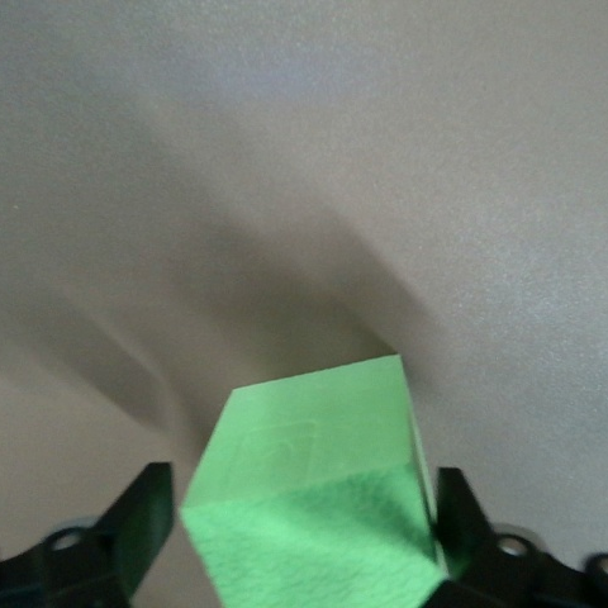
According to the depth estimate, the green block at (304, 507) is 11.0 centimeters from the camera.
